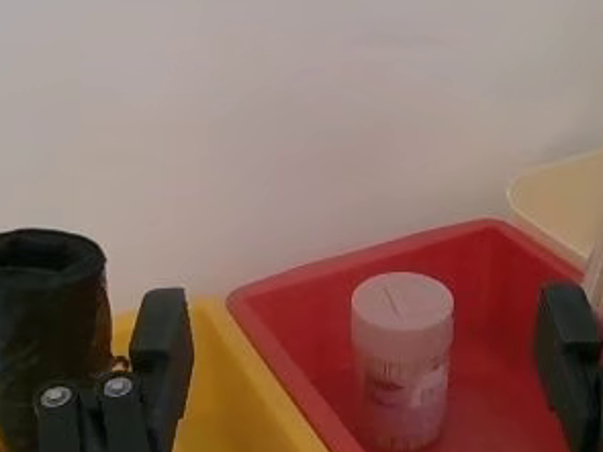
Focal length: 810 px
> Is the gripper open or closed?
It is open.
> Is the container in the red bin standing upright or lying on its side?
It is standing upright.
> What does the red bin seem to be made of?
It seems to be made of plastic.
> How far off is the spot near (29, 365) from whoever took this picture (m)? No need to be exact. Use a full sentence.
The camera is separated from the spot near (29, 365) by 0.28 metres.
